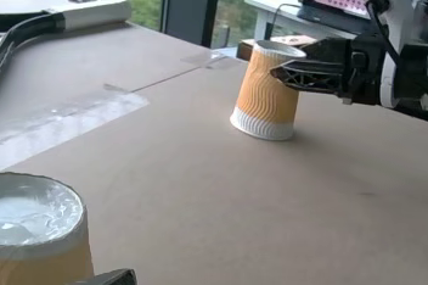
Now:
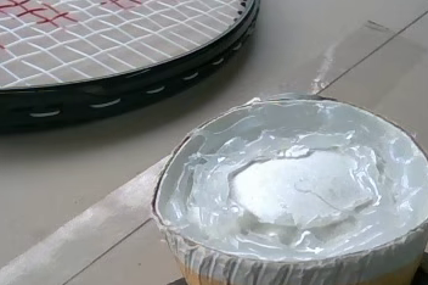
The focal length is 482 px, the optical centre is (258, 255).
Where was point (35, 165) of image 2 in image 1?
out of view
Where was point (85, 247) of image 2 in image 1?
out of view
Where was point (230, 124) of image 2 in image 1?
moved
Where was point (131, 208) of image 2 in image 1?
out of view
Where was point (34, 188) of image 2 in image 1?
out of view
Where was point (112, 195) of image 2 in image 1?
out of view
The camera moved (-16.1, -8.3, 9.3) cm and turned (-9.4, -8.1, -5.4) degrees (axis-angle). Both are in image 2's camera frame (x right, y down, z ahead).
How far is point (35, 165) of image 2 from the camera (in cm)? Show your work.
Match in image 1: out of view, so can't triangulate
Depth by eye ≈ 21.2 cm
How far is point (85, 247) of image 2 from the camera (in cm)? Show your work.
Match in image 1: out of view, so can't triangulate
Depth by eye ≈ 18.7 cm
